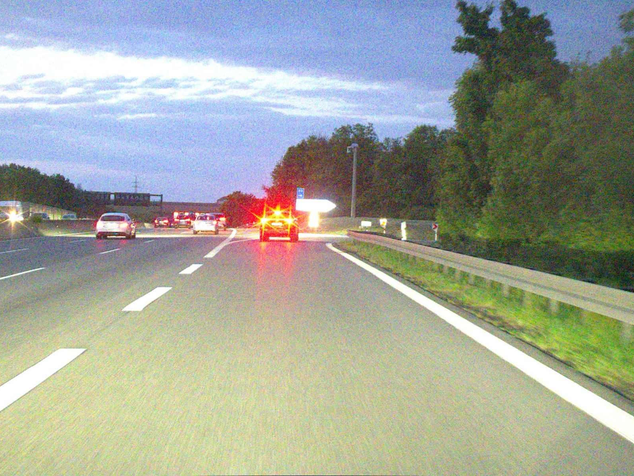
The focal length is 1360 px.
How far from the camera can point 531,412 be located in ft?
33.5

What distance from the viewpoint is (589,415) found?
9.94 m

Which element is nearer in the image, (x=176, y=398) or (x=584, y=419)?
(x=584, y=419)

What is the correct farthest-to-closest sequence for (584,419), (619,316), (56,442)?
(619,316), (584,419), (56,442)

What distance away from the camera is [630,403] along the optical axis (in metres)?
10.6

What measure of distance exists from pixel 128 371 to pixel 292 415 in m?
3.08

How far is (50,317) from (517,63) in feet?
83.4

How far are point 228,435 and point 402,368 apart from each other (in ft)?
13.8

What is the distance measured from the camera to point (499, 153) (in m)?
42.8

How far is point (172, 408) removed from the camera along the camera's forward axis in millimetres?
10446

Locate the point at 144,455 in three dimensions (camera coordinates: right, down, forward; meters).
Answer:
(-1.06, 1.32, 8.33)

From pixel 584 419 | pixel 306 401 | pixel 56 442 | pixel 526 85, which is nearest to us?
pixel 56 442

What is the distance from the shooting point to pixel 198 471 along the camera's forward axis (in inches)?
310

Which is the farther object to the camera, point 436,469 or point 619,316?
point 619,316

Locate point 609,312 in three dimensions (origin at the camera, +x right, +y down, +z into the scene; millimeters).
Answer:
(3088, 781, 14384)

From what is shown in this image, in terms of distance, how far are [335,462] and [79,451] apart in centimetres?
164

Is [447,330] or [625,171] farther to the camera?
[625,171]

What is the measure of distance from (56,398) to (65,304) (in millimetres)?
10786

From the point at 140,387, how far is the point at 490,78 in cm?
3376

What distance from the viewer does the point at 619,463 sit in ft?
26.8

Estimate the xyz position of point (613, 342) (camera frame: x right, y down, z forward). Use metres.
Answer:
(3.20, 1.12, 14.67)

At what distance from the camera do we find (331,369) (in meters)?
12.9

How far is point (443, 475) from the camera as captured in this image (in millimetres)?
7841
